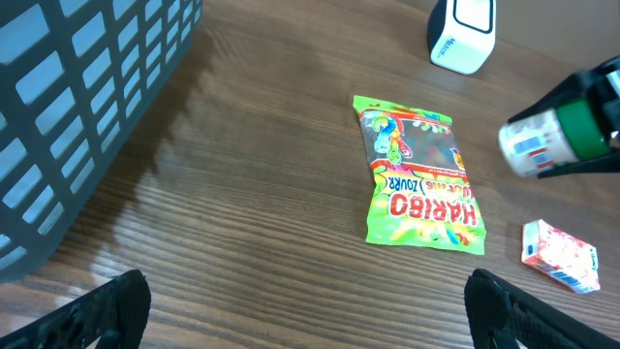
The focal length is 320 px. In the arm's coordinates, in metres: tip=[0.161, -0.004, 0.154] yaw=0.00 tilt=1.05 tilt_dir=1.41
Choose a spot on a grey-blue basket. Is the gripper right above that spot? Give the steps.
Grey-blue basket: pixel (93, 52)
Going straight down, the gripper lands at: (245, 339)
Error right in the picture ≈ -0.113 m
Error up in the picture ≈ 0.125 m
Picture right, in the arm's axes = (cos(yaw), sin(yaw)) = (cos(0.00), sin(0.00)) = (1.000, 0.000)
Picture up, in the arm's axes = (-sin(yaw), cos(yaw)) = (0.000, 1.000)
Move = error right · picture right + error up · picture up = -0.113 · (1.000, 0.000) + 0.125 · (0.000, 1.000) = (-0.113, 0.125) m
Target = tip + move = (0.161, -0.004) + (-0.113, 0.125) = (0.048, 0.121) m
Distance to move = √((-0.113)² + 0.125²) = 0.169 m
Lined up (within 0.02 m)? 0.169 ≥ 0.02, so no
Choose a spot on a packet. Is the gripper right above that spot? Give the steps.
Packet: pixel (424, 211)
Going straight down, the gripper lands at: (245, 339)
Error right in the picture ≈ 0.163 m
Error up in the picture ≈ 0.118 m
Picture right, in the arm's axes = (cos(yaw), sin(yaw)) = (cos(0.00), sin(0.00)) = (1.000, 0.000)
Picture up, in the arm's axes = (-sin(yaw), cos(yaw)) = (0.000, 1.000)
Move = error right · picture right + error up · picture up = 0.163 · (1.000, 0.000) + 0.118 · (0.000, 1.000) = (0.163, 0.118) m
Target = tip + move = (0.161, -0.004) + (0.163, 0.118) = (0.324, 0.114) m
Distance to move = √(0.163² + 0.118²) = 0.201 m
Lined up (within 0.02 m)? 0.201 ≥ 0.02, so no
